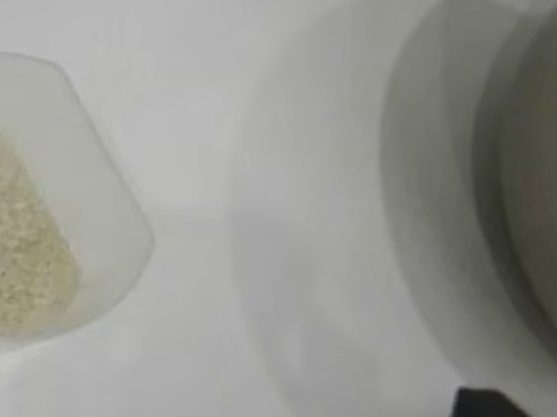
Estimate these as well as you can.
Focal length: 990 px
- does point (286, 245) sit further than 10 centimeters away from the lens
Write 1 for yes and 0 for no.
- 1
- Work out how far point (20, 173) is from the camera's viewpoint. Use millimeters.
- Roughly 268 millimeters.
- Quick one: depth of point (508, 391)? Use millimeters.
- 383 millimeters or so.
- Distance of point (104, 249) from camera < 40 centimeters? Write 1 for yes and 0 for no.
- 1
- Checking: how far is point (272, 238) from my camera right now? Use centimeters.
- Approximately 35 centimeters.
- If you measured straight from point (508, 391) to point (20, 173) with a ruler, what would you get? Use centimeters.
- roughly 21 centimeters
